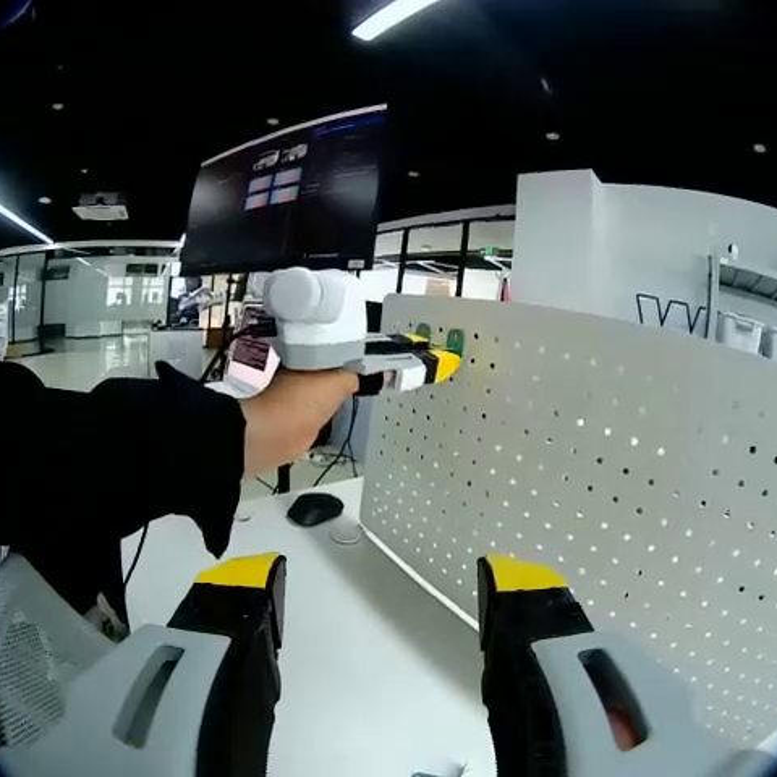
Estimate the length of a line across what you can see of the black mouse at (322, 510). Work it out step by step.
Real size ≈ 9.2 cm
Edge pixels: (288, 510), (342, 510)
Apparent size = 342 - 288 = 54 px
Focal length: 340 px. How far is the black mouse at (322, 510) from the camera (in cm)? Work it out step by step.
Distance from the camera = focal length · real size / apparent size = 340 · 9.2 / 54 = 57.9 cm
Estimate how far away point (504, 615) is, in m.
0.066
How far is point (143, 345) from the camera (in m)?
4.546
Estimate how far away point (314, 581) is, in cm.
40.5
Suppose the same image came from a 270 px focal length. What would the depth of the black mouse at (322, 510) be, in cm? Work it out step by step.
Distance from the camera = focal length · real size / apparent size = 270 · 9.2 / 54 = 46.0 cm
